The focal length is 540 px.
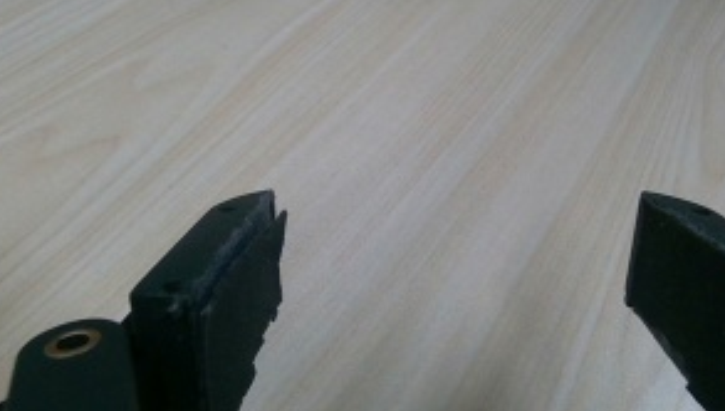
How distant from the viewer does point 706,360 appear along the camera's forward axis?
0.074 metres

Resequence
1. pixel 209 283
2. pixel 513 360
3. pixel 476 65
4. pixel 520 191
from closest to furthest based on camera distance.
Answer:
pixel 209 283 < pixel 513 360 < pixel 520 191 < pixel 476 65

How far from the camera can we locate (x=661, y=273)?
0.278ft

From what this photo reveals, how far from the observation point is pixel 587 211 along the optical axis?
16.0 cm

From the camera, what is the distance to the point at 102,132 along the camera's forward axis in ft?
0.596

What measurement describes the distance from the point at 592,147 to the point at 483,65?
5.1 cm

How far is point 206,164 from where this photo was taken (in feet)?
0.569

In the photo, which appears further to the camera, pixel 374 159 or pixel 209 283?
pixel 374 159

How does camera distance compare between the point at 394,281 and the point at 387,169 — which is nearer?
the point at 394,281

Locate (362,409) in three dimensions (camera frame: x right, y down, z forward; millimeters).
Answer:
(0, 49, 130)

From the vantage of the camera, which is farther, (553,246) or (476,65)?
(476,65)

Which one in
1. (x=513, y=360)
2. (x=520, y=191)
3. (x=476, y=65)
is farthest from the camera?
(x=476, y=65)

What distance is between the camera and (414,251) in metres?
0.154

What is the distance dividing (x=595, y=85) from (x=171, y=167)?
15.0 centimetres

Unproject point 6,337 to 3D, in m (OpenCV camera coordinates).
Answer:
(-0.089, 0.033, 0.143)

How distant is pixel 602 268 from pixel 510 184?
37 millimetres

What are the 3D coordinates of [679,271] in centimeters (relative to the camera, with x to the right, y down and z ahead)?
(5.0, 1.0, 8.0)

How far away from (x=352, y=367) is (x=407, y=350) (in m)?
0.014

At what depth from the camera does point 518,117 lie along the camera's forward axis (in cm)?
18.2

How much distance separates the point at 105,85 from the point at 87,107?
0.011 meters

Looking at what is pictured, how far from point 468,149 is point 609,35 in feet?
0.287

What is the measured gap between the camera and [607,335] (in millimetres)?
138

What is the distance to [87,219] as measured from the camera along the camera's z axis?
0.535 feet
